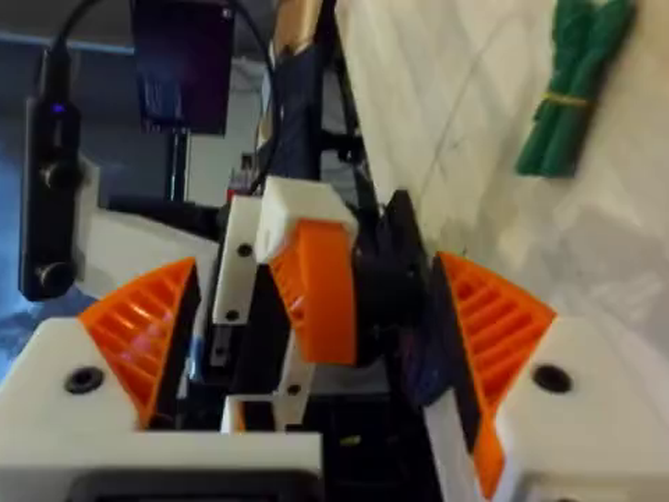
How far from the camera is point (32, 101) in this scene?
270 mm

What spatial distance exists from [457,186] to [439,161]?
1.60 inches

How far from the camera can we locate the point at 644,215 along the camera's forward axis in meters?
0.255

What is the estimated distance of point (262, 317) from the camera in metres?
0.278

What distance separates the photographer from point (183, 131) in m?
2.158

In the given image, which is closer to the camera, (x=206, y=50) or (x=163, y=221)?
(x=163, y=221)

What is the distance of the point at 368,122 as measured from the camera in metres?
0.629

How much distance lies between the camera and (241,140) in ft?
7.968

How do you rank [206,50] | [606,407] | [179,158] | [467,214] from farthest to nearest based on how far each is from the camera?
[179,158] > [206,50] > [467,214] > [606,407]

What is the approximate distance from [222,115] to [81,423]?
2.109 m

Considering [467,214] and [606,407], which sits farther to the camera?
[467,214]

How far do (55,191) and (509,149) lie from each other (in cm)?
29.3

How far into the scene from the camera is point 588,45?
0.890 feet

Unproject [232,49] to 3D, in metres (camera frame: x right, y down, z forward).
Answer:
(-0.366, -0.720, 1.791)

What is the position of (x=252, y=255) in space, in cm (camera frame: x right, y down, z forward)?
(-4.2, 0.2, 26.0)

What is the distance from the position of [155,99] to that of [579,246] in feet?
6.440

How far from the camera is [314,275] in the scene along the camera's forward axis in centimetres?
19.4

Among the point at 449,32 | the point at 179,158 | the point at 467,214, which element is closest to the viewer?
the point at 467,214

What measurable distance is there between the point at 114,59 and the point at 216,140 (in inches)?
40.14

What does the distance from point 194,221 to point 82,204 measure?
69mm

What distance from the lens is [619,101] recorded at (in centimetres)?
27.1

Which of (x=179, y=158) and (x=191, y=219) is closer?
(x=191, y=219)

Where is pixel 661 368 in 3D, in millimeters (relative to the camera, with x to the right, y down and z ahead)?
(149, 54, 244)
